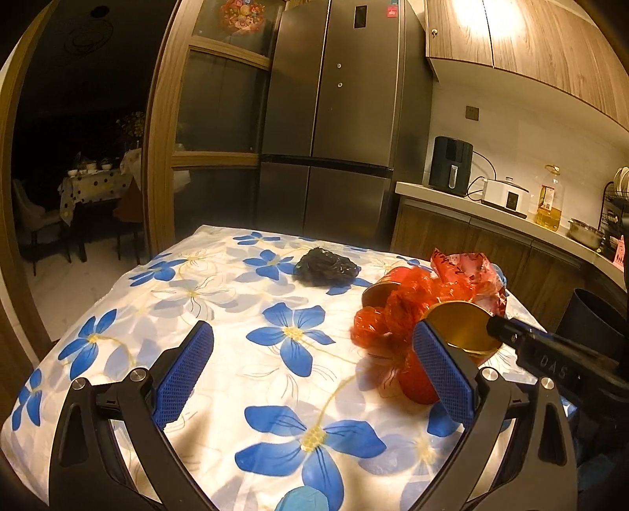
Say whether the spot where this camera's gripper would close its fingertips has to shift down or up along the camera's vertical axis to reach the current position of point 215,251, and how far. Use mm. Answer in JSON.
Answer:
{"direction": "up", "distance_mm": 44}

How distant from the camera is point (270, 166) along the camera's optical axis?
3.864 feet

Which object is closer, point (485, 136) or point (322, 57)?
point (322, 57)

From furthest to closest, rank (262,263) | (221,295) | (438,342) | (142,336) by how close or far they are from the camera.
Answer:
(262,263), (221,295), (142,336), (438,342)

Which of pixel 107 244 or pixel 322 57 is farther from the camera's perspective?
pixel 107 244

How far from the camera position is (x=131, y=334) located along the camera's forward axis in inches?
7.24

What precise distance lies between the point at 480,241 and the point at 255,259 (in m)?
0.858

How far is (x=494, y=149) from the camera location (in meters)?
1.024

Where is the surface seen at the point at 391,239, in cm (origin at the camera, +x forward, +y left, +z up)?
(105.5, -35.4, 7.7)

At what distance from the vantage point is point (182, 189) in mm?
1029

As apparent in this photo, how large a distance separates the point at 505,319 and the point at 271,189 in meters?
1.192

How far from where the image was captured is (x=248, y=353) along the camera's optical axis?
20.6 centimetres

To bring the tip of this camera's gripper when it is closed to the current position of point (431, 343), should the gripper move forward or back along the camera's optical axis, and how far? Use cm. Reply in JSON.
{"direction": "back", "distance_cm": 4.0}

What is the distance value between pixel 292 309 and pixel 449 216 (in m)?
0.837

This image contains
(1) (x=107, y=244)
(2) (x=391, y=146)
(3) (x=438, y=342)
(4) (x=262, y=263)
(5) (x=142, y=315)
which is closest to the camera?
(3) (x=438, y=342)

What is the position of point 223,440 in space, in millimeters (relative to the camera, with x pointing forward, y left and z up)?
(119, 59, -122)

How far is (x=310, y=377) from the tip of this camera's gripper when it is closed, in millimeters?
92

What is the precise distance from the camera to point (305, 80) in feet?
3.008

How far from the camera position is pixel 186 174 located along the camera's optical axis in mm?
1018

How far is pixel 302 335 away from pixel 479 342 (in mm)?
173

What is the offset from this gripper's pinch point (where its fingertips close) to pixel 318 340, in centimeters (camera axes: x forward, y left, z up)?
(11.1, -0.6, -5.1)

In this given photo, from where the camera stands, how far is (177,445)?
0.342 ft

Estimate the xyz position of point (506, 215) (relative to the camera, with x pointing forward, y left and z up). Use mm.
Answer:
(700, -737, 156)

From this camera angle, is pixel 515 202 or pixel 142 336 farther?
pixel 515 202

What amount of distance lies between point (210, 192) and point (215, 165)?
0.566ft

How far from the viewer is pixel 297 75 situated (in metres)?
0.933

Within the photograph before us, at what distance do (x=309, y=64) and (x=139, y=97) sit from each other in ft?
5.578
